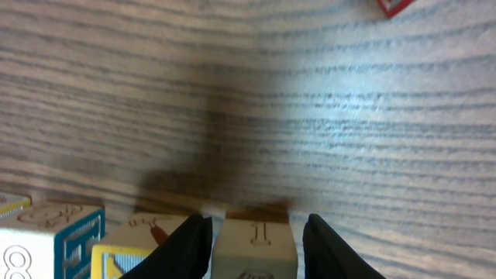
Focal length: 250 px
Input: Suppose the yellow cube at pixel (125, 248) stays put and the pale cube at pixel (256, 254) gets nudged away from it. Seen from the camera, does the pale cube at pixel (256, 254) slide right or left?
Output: Right.
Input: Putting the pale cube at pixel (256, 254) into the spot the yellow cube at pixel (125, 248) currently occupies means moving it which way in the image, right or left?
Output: Left.
